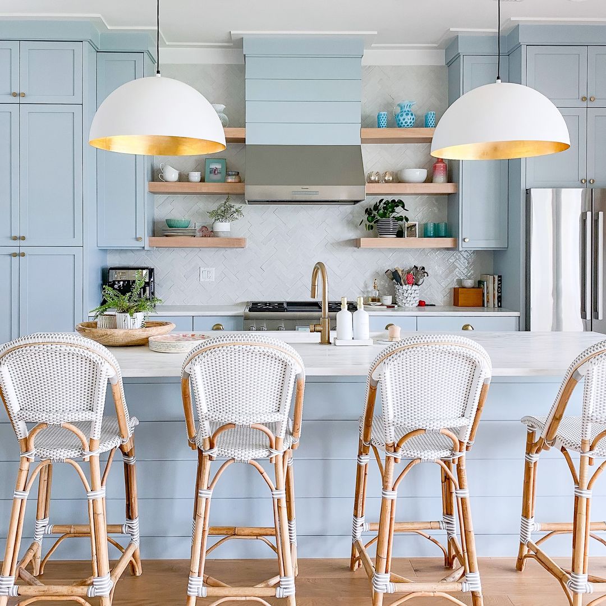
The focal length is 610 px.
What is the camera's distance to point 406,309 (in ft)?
14.5

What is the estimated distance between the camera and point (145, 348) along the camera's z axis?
254cm

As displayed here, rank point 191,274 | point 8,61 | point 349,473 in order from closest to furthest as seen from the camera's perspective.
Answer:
1. point 349,473
2. point 8,61
3. point 191,274

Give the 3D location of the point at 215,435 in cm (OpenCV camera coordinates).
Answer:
(-27, 41, 190)

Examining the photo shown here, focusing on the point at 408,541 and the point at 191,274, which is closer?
the point at 408,541

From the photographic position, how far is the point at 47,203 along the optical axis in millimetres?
4062

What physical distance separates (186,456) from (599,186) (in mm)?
3290

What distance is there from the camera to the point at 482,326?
14.0 feet

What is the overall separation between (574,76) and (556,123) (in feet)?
7.73

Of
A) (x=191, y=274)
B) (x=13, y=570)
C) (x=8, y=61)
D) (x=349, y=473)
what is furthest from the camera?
(x=191, y=274)

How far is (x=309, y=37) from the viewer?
4316 millimetres

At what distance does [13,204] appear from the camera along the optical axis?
13.3ft

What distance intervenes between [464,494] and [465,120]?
129 cm

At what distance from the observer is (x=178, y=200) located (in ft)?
15.6

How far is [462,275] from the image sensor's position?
481cm

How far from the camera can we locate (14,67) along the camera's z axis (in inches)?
158

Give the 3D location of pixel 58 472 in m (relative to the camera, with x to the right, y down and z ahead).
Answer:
(-0.97, 0.68, 2.43)

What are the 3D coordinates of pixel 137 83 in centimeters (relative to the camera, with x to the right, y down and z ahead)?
(-57, -75, 209)

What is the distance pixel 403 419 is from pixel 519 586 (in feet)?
3.16

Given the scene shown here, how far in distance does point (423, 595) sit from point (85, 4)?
380 cm

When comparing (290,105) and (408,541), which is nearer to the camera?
(408,541)

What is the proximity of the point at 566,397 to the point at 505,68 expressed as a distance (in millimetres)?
3133
